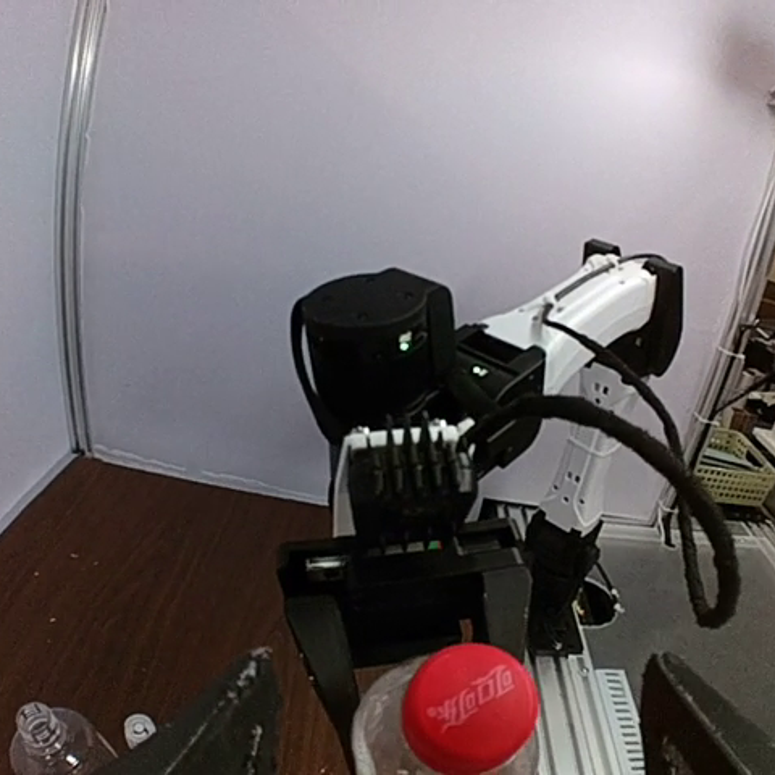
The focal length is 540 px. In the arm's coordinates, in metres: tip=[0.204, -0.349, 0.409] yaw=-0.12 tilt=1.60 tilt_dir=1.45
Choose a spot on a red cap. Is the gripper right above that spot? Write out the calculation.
Red cap: at (470, 698)
Going straight down, the gripper lands at: (448, 728)
Offset right in the image ≈ 0.004 m
Offset up in the image ≈ 0.007 m
Image right, in the arm's axes = (cos(yaw), sin(yaw)) = (cos(-0.12), sin(-0.12)) = (0.993, -0.120)
Image up, in the arm's axes = (-sin(yaw), cos(yaw)) = (0.120, 0.993)
Move = offset right × image right + offset up × image up = 0.004 × (0.993, -0.120) + 0.007 × (0.120, 0.993) = (0.005, 0.006) m
Target = tip + move = (0.204, -0.349) + (0.005, 0.006) = (0.209, -0.343) m
Length of the move = √(0.005² + 0.006²) = 0.008 m
Lined up (within 0.02 m)? 0.008 < 0.02, so yes
